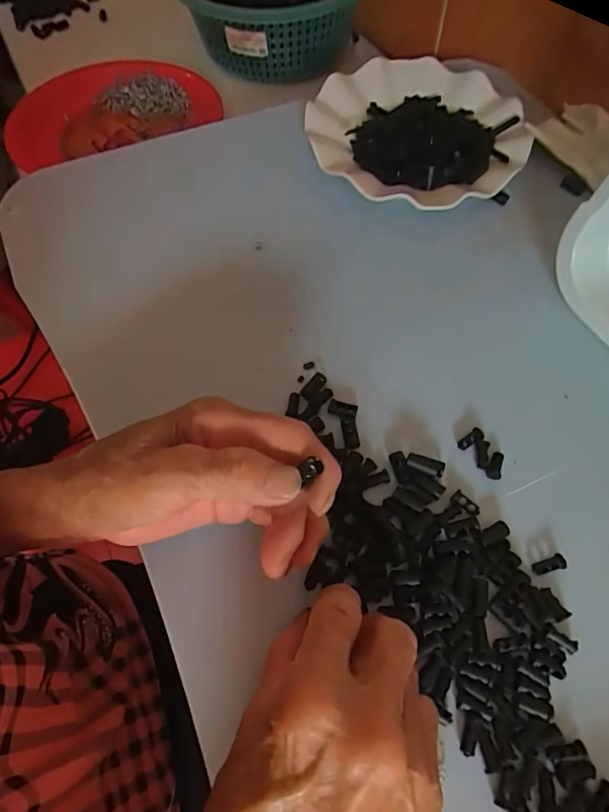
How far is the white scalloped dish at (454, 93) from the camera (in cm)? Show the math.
Edge pixels: (305, 134), (532, 134)
True size ≈ 19.1 cm
Apparent size = 532 − 305 = 227 px
Focal length ≈ 470 px
Distance from the camera = focal length × true size / apparent size = 470 × 19.1 / 227 = 39.5 cm
